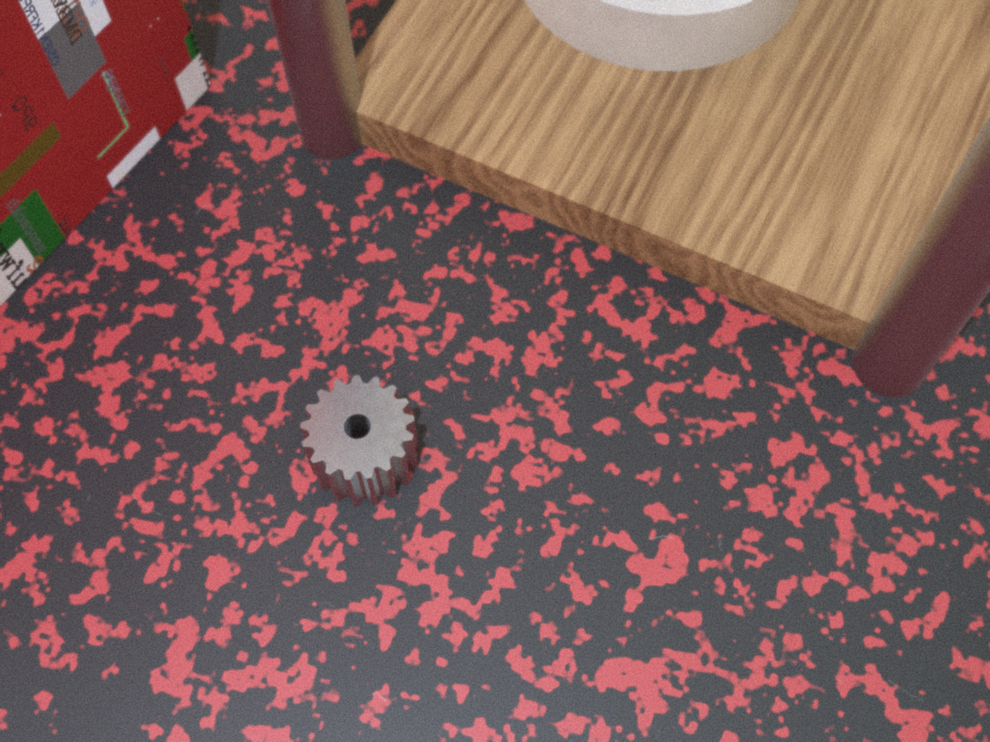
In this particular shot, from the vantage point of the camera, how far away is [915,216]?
338mm

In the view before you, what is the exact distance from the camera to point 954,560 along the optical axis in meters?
0.31

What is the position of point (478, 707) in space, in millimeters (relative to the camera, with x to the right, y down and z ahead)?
(-4, 83, 294)

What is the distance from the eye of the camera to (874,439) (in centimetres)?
32.5

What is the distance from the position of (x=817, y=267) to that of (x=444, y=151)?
0.11 m

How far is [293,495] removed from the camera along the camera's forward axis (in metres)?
0.32

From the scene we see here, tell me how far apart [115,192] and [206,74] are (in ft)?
0.16

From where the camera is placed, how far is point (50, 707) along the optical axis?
11.60 inches

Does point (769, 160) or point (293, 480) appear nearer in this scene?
point (293, 480)

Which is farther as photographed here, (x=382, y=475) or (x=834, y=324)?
(x=834, y=324)

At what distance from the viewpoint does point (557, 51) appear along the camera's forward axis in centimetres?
36.5

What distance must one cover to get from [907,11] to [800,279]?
0.346 ft

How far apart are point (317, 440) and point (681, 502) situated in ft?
0.32

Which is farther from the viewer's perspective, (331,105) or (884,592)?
(331,105)

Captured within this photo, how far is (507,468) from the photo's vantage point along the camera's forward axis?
1.056 feet

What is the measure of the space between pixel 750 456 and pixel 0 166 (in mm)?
214

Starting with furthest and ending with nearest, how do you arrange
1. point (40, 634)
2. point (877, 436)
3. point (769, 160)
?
point (769, 160) → point (877, 436) → point (40, 634)

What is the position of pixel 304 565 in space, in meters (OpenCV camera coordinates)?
(-0.049, 0.051, 0.310)

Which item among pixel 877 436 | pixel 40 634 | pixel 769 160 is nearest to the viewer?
pixel 40 634

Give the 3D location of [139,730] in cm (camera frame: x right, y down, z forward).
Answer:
(-8.7, 8.8, 29.2)

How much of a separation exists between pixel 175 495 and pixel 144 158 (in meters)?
0.11

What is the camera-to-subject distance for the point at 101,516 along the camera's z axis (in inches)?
12.46

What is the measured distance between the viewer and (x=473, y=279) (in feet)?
1.14
